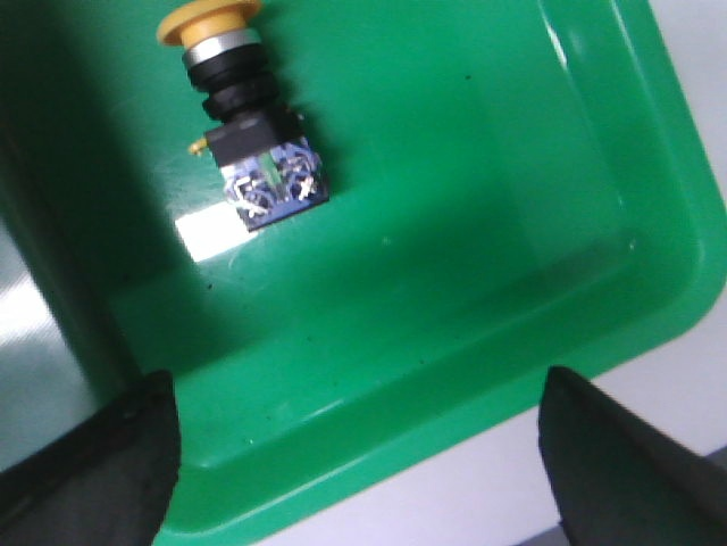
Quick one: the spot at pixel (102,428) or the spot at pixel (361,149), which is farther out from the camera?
The spot at pixel (361,149).
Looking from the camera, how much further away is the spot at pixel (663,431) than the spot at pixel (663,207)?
0.034 metres.
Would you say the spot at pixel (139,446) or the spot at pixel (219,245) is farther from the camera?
The spot at pixel (219,245).
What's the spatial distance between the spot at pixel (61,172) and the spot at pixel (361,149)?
0.117 metres.
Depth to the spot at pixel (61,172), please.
0.218 metres.
